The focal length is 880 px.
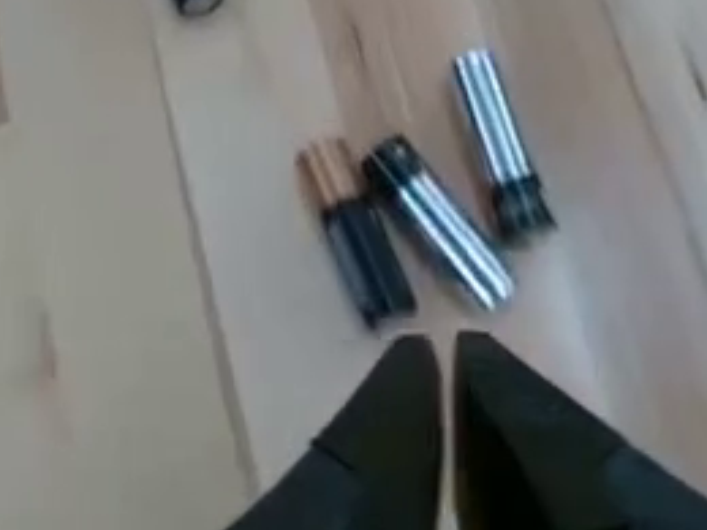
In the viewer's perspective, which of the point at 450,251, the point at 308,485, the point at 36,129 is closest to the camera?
the point at 308,485

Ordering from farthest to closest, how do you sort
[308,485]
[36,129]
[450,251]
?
1. [36,129]
2. [450,251]
3. [308,485]

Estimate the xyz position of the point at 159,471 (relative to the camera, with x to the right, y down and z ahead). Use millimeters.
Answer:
(-48, 51, 222)

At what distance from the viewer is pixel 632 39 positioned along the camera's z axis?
0.24 meters

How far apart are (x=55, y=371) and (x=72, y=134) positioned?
0.06 m

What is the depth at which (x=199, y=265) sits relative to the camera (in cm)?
23.1

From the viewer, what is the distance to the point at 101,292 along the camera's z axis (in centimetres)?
23.1

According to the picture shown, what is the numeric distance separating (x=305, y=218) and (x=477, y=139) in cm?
4.9

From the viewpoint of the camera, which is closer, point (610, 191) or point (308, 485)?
point (308, 485)

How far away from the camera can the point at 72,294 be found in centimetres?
23.1

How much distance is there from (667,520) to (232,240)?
179 mm

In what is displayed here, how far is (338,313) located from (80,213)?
75 mm

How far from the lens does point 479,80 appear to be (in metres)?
0.22

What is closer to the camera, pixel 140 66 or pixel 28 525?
pixel 28 525

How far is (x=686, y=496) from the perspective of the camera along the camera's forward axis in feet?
0.22

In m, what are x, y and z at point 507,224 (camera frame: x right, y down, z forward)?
(0.038, -0.010, 0.219)

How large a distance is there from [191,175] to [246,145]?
0.02 metres

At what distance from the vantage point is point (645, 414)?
0.22m

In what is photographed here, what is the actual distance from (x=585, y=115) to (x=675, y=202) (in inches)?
1.27

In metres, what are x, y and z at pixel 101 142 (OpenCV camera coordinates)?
(-0.068, -0.033, 0.239)

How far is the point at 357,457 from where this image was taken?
74 mm

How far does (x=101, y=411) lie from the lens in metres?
0.23
